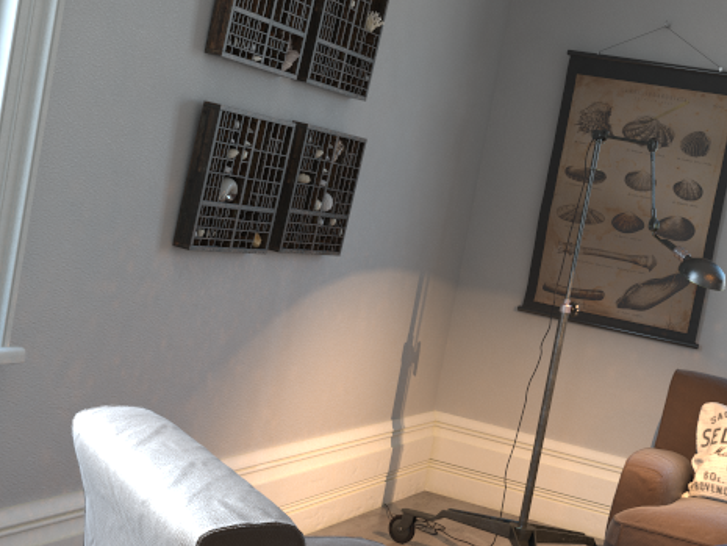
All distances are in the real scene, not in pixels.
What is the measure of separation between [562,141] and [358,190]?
131cm

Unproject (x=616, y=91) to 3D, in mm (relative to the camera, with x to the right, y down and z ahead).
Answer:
(1065, -761, 5832)

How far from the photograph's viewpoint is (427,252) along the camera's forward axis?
5.73 meters

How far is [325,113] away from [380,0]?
0.44m

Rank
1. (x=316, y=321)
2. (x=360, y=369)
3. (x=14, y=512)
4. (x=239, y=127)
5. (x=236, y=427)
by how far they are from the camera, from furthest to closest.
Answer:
(x=360, y=369), (x=316, y=321), (x=236, y=427), (x=239, y=127), (x=14, y=512)

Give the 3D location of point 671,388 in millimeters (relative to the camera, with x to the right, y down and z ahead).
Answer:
(1158, 435, 5187)

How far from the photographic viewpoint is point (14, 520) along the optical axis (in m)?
3.43

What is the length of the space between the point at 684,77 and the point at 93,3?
308 centimetres

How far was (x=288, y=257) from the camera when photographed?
4.57 m

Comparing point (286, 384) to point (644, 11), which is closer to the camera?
point (286, 384)

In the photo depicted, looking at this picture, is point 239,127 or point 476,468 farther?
point 476,468

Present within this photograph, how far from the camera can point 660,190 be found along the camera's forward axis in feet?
18.9

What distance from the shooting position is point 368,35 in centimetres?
471

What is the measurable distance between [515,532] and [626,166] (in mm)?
1781

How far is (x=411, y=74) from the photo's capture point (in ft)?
17.1

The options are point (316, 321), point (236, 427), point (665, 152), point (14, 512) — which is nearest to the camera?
point (14, 512)

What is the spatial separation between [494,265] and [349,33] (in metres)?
1.84

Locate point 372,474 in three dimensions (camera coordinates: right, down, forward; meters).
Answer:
(0.04, 0.81, 5.54)

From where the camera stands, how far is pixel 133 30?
11.6 ft

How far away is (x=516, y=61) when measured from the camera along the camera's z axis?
238 inches

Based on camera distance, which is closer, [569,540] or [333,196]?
[333,196]

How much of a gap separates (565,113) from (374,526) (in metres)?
1.94

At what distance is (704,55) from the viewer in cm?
569
